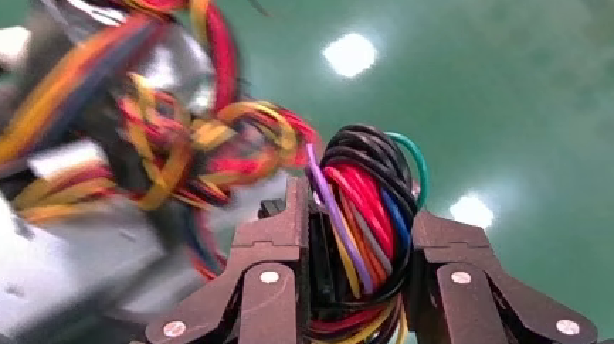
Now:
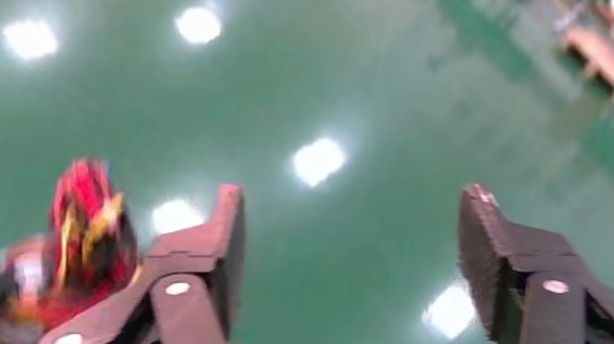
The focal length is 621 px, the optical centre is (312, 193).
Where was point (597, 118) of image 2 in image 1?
out of view
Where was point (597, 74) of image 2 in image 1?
out of view
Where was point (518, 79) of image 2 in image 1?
out of view
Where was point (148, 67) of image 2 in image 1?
out of view
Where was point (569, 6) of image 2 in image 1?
out of view
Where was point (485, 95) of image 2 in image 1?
out of view
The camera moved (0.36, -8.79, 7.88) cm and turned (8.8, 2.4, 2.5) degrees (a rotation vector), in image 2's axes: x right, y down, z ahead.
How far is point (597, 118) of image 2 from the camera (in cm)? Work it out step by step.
In image 1: out of view, so can't triangulate
Depth by eye ≈ 479.4 cm
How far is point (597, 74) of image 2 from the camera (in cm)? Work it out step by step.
In image 1: out of view, so can't triangulate
Depth by eye ≈ 556.6 cm
